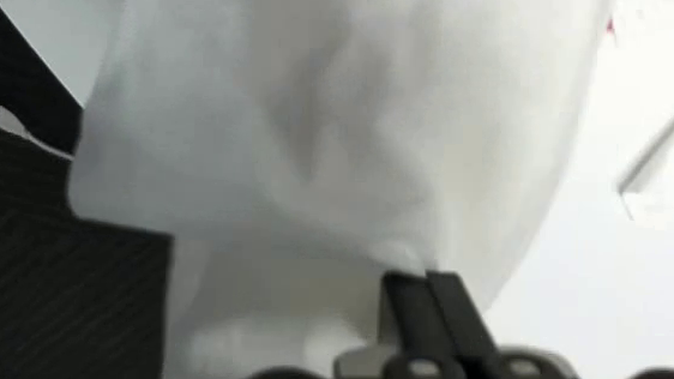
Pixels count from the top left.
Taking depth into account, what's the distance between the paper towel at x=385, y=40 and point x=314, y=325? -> 5.8 cm
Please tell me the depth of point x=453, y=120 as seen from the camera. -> 17.2 cm
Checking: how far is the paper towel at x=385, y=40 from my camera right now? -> 17.4 cm
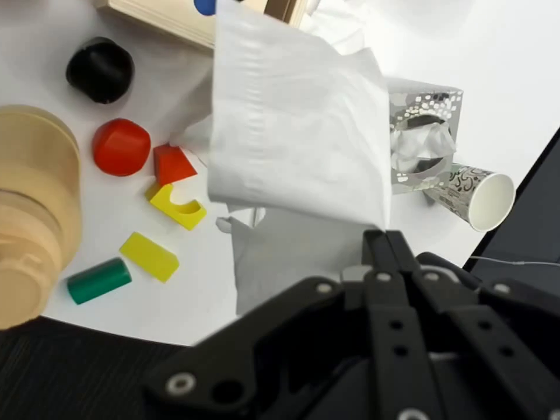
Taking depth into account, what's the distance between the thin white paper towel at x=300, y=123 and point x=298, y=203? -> 3.2 cm
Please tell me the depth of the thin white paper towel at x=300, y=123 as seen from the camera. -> 16.9 cm
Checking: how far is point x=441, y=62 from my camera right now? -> 59.7 cm
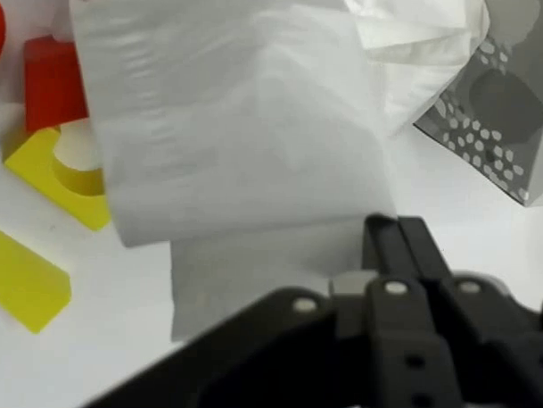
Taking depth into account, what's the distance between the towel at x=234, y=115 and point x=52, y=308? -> 23.7 cm
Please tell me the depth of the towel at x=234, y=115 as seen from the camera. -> 16.8 cm
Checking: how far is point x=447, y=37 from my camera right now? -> 30.5 cm
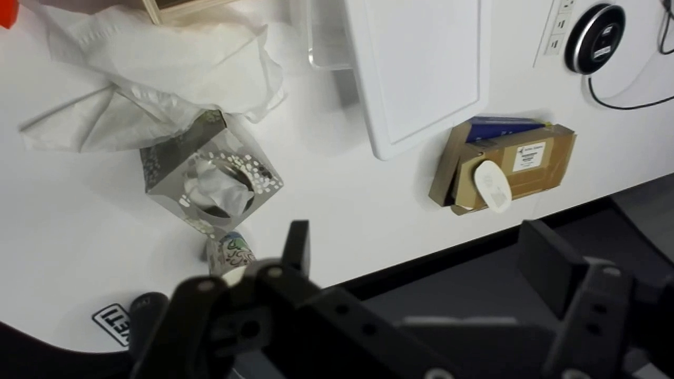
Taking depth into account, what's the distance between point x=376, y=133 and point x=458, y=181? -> 28.5 cm
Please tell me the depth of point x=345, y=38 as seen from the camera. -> 45.9 cm
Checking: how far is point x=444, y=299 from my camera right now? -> 125.4 cm
